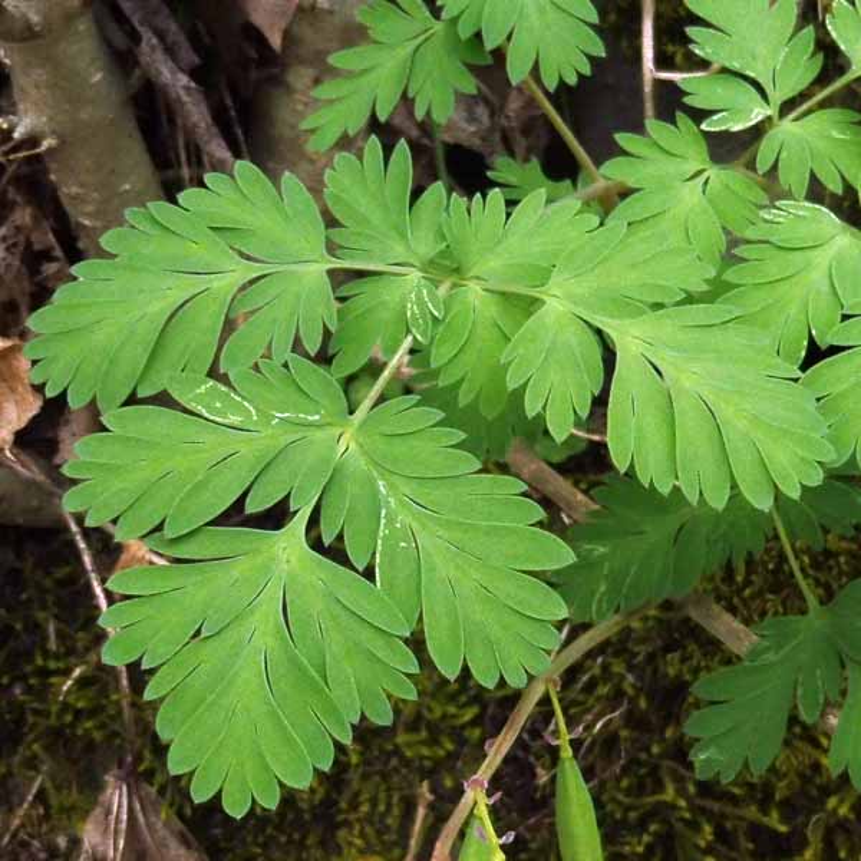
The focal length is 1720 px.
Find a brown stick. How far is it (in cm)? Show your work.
Position in the image: (184, 101)
Edge pixels: (141, 29), (231, 170)
Size in pixels = √((231 − 141)² + (170 − 29)²) = 167 px
Actual size ≈ 3.6 cm
Depth = focal length × actual size / size in pixels = 1720 × 3.6 / 167 = 37.1 cm
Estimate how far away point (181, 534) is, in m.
0.26
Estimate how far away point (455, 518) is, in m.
0.26
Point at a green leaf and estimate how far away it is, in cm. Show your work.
Position in the image: (257, 657)
Edge pixels: (111, 586), (389, 712)
Size in pixels = √((389 − 111)² + (712 − 586)²) = 305 px
Actual size ≈ 4.5 cm
Depth = focal length × actual size / size in pixels = 1720 × 4.5 / 305 = 25.4 cm
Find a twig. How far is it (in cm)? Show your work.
Position in the image: (523, 719)
Edge pixels: (431, 857), (643, 607)
Size in pixels = √((643 − 431)² + (857 − 607)²) = 328 px
Actual size ≈ 5.7 cm
Depth = focal length × actual size / size in pixels = 1720 × 5.7 / 328 = 29.9 cm
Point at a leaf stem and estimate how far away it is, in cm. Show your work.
Position in the image: (563, 129)
Edge pixels: (527, 75), (613, 195)
Size in pixels = √((613 − 527)² + (195 − 75)²) = 148 px
Actual size ≈ 2.8 cm
Depth = focal length × actual size / size in pixels = 1720 × 2.8 / 148 = 32.5 cm
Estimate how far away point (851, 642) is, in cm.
29.6
